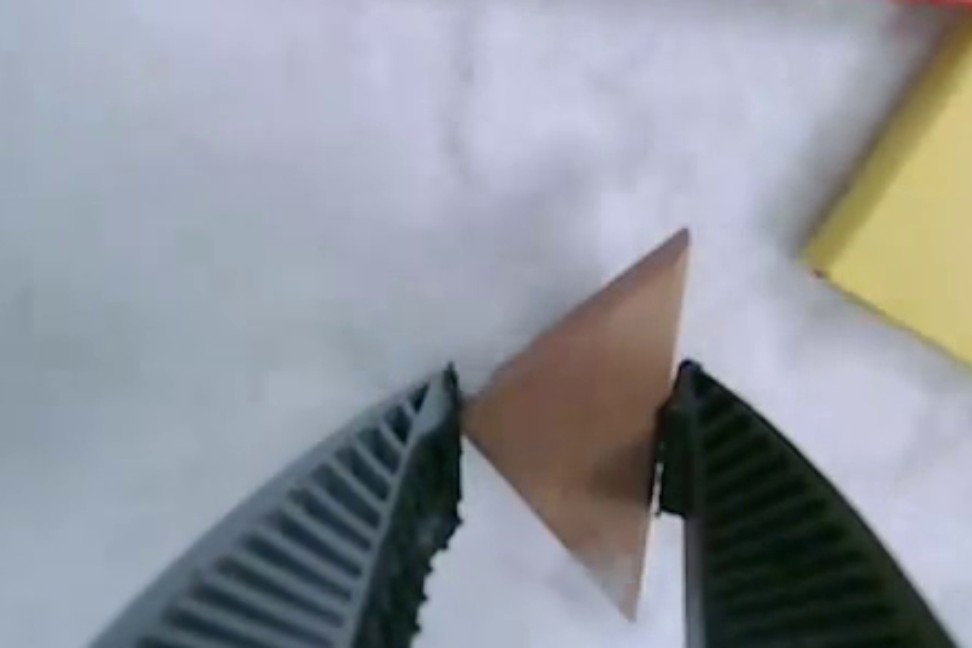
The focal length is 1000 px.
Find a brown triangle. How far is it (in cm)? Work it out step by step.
Position in the image: (567, 416)
Opposite edges: (477, 397), (655, 424)
Size in pixels = √((655 - 477)² + (424 - 397)²) = 180 px
Real size ≈ 2.2 cm
Depth = focal length × real size / size in pixels = 1000 × 2.2 / 180 = 12.2 cm
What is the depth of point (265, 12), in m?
0.120
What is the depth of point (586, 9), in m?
0.120
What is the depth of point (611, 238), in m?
0.129
